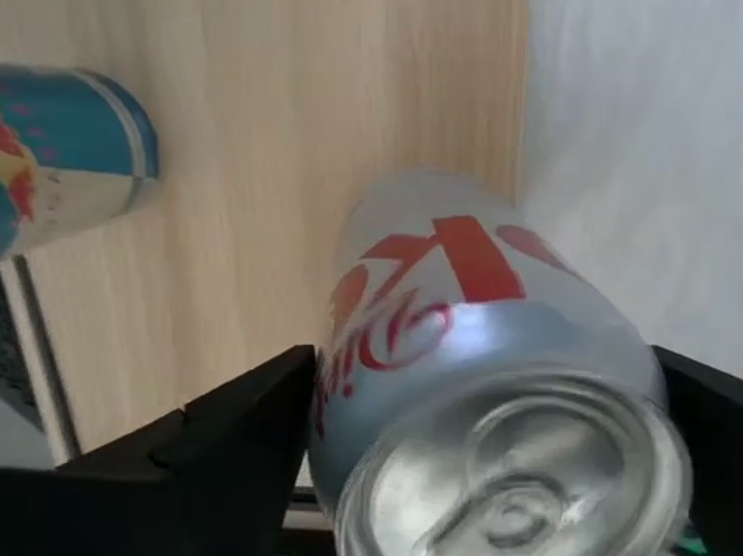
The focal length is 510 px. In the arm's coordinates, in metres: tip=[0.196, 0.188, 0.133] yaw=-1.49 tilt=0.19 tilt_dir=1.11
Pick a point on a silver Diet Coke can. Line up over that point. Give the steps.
Silver Diet Coke can: at (482, 370)
Going straight down, the gripper lands at: (478, 371)
Error right in the image: about 0.003 m
Error up in the image: about 0.016 m
Image right, in the arm's axes = (cos(yaw), sin(yaw)) = (cos(-1.49), sin(-1.49)) = (0.081, -0.997)
Image up, in the arm's axes = (-sin(yaw), cos(yaw)) = (0.997, 0.081)
Move = error right * image right + error up * image up = 0.003 * (0.081, -0.997) + 0.016 * (0.997, 0.081) = (0.016, -0.002) m
Target = tip + move = (0.196, 0.188) + (0.016, -0.002) = (0.212, 0.186) m
Length of the move = sqrt(0.016^2 + (-0.002)^2) = 0.016 m
Already lined up (within 0.02 m)? 0.016 < 0.02, so yes
